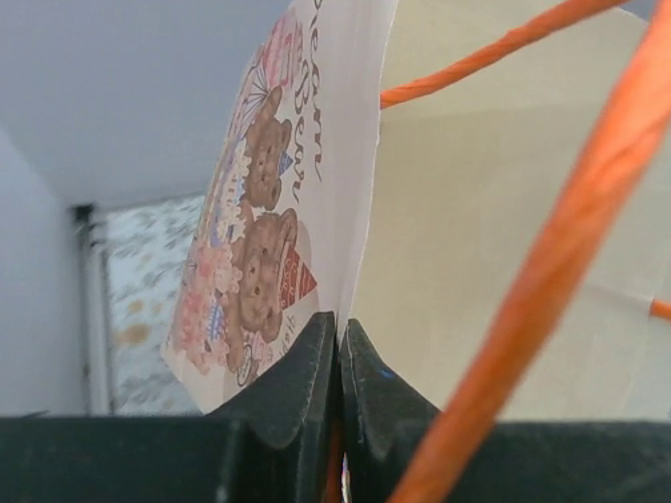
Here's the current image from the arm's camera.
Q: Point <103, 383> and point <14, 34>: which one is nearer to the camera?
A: point <14, 34>
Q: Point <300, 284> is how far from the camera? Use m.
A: around 0.158m
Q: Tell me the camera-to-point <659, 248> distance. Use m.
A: around 0.267m
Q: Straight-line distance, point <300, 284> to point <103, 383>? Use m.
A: around 0.572m
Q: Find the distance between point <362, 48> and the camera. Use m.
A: around 0.137m
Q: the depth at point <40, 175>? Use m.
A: around 0.672m
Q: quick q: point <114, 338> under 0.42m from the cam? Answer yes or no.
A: no
